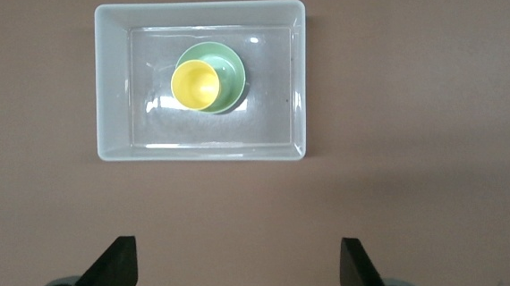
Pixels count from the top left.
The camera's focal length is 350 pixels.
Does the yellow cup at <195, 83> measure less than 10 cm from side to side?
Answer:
Yes
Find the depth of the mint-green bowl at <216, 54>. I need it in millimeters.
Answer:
620 mm or so.
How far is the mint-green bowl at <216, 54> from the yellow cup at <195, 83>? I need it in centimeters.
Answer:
About 8.5 cm.
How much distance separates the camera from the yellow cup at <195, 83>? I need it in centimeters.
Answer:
56.4 cm, roughly.
